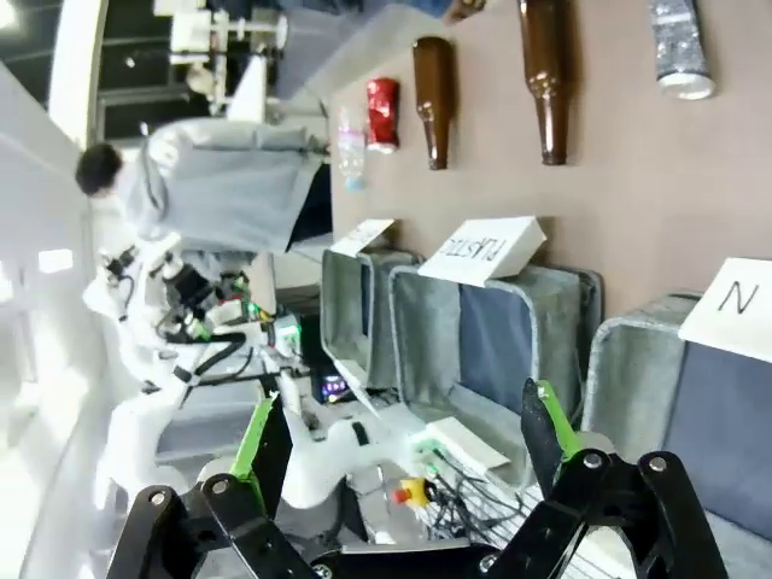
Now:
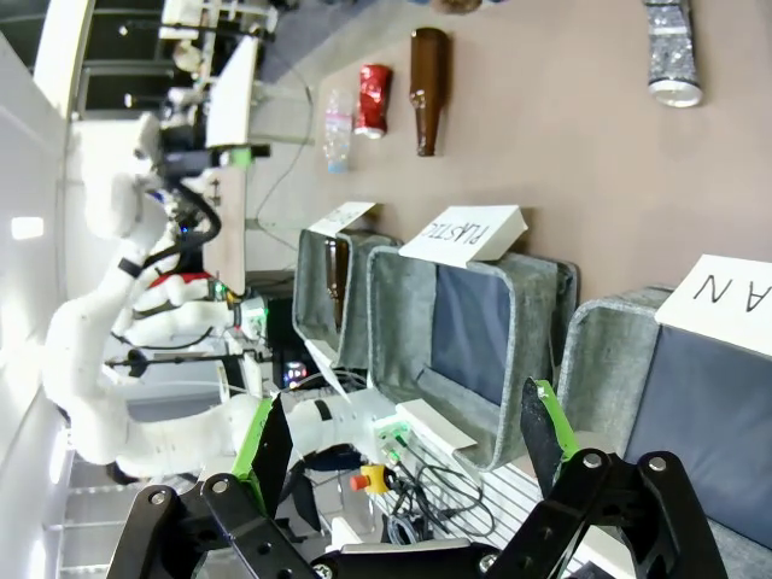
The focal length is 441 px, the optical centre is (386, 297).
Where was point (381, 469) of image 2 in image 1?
[421, 482]
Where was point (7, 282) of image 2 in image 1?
[40, 315]
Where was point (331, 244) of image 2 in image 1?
[353, 263]
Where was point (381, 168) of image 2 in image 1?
[397, 183]
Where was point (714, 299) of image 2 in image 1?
[740, 309]
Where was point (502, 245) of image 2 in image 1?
[520, 259]
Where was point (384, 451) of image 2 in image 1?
[422, 465]
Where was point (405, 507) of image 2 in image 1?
[447, 518]
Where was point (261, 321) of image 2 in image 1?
[295, 339]
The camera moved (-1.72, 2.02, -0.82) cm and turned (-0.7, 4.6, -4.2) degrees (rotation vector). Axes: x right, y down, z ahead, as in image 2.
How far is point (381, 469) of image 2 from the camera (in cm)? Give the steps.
Same point in image 1: (421, 482)
Lens distortion: too large to triangulate
Depth by eye ≈ 104.4 cm
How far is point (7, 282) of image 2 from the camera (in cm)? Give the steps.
Same point in image 1: (40, 315)
Lens distortion: too large to triangulate
Depth by eye ≈ 261.0 cm
